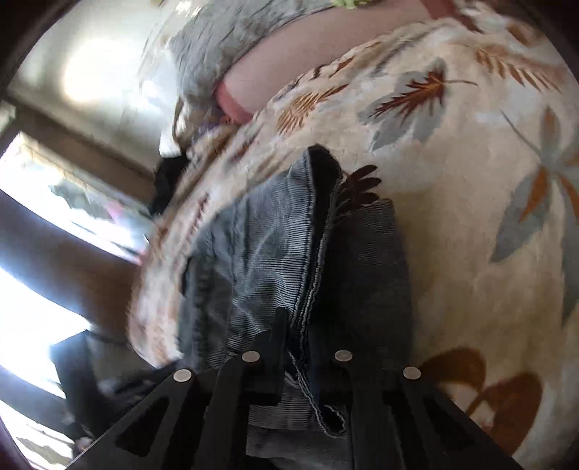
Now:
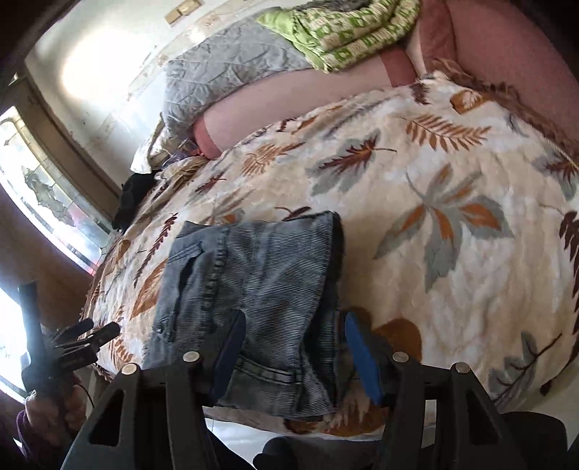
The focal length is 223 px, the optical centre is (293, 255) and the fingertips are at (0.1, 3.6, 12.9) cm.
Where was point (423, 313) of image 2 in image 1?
[552, 364]
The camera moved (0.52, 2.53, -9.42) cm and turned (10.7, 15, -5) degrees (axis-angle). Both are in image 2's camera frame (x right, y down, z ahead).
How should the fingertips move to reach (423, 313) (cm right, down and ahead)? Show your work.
In image 1: (552, 364)
Lens distortion: too large to triangulate
Estimated depth ≈ 14.9 cm
Right of the camera ≈ 10.2 cm
Down from the camera ≈ 4.6 cm
From the fingertips = (right, down, depth) − fingertips = (10.2, 4.6, 14.9) − (0.1, 3.6, 12.9) = (10.1, 1.0, 2.0) cm
Between the fingers? no
